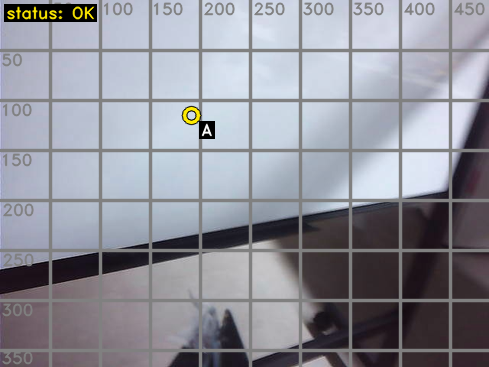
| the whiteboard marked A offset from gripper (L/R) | 0.063 m left. |
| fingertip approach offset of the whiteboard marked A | 0.327 m. |
